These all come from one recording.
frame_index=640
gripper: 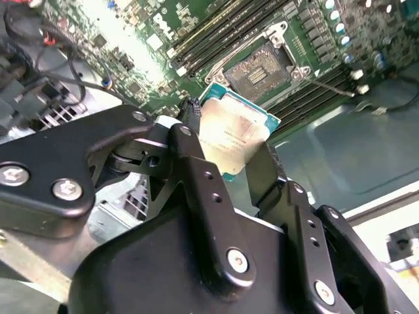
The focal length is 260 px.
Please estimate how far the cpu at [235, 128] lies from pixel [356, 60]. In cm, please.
21.5 cm

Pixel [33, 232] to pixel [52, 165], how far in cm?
1.7 cm

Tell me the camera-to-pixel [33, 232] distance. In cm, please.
6.0 cm

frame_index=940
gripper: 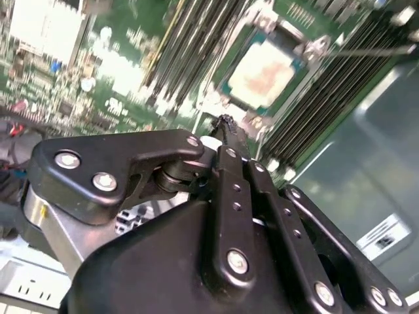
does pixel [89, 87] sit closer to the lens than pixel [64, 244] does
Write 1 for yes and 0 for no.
0

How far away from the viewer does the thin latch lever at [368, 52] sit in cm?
20.6 cm

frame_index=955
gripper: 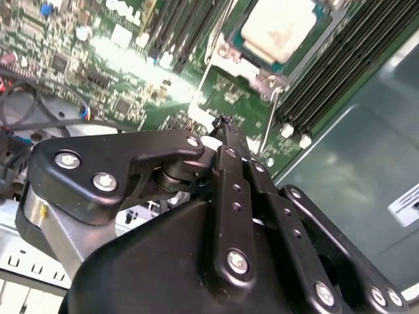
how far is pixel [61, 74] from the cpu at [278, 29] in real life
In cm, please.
17.6 cm

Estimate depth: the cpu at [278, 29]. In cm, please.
18.6 cm

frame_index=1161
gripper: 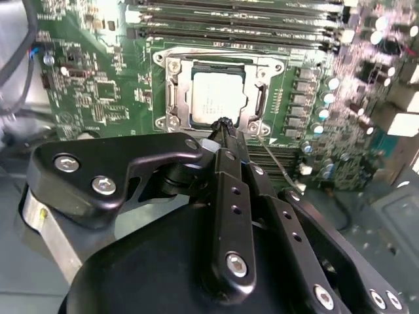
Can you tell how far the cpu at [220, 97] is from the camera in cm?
21.2 cm

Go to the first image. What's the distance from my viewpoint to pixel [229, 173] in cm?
16.9 cm

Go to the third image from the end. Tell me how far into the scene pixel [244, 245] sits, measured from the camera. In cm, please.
7.0 cm

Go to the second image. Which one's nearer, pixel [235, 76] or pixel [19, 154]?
pixel [235, 76]

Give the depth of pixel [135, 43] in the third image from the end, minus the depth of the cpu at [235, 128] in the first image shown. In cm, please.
5.3 cm

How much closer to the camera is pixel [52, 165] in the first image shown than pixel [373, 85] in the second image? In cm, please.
15.4 cm

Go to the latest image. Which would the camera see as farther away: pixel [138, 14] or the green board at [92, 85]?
the green board at [92, 85]

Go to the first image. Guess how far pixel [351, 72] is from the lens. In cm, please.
27.8 cm

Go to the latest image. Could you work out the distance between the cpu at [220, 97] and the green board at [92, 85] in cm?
10.7 cm

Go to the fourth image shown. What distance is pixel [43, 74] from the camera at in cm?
20.7 cm

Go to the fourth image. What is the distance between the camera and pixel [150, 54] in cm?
20.2 cm

